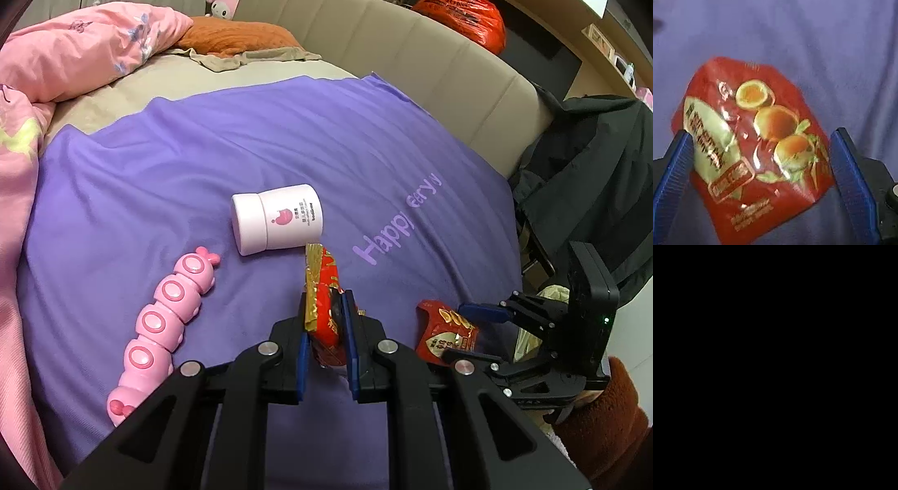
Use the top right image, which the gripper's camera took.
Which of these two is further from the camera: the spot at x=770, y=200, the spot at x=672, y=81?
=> spot at x=672, y=81
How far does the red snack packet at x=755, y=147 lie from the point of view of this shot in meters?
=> 0.115
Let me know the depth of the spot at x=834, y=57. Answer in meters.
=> 0.141
